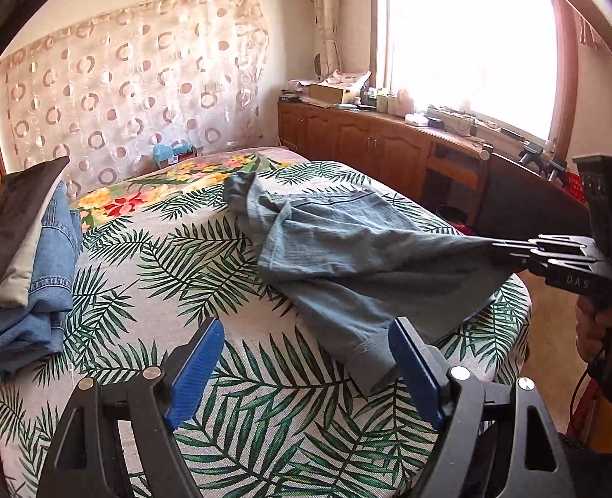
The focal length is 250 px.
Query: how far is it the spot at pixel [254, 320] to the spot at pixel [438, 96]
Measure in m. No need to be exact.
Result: ~1.9 m
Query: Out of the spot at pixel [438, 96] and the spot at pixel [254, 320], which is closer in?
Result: The spot at pixel [254, 320]
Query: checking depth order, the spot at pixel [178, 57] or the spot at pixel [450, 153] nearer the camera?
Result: The spot at pixel [450, 153]
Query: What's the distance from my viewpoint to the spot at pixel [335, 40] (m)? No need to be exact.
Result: ~1.6 m
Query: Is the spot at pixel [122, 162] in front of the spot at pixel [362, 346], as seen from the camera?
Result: Nope
